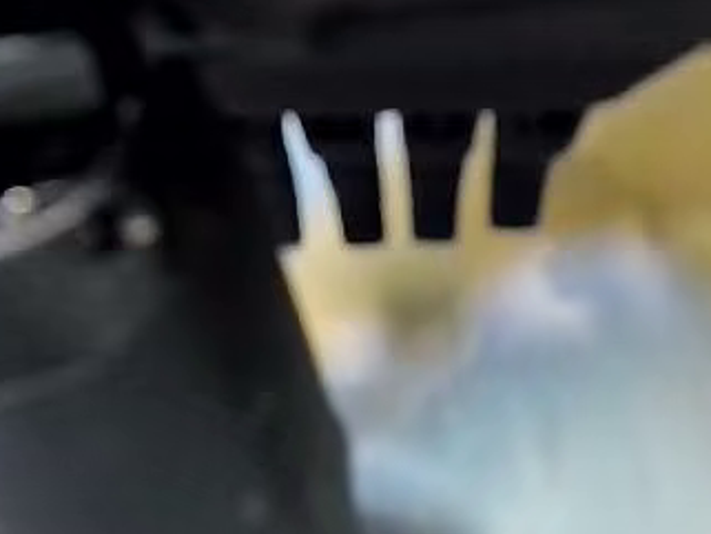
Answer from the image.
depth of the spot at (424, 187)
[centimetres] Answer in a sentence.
The camera sees the spot at (424, 187) at a depth of 13.7 cm.
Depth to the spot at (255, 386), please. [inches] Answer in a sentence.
Relative to the camera, the spot at (255, 386) sits at a depth of 2.6 in.
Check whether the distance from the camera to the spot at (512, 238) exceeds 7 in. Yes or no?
yes
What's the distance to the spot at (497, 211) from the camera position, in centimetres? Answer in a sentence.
The spot at (497, 211) appears at a camera distance of 13.8 cm.
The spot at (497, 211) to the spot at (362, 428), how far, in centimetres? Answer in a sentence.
The segment joining the spot at (497, 211) and the spot at (362, 428) has a length of 5.9 cm.
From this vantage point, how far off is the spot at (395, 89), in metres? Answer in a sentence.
In camera coordinates, the spot at (395, 89) has a depth of 0.067 m.
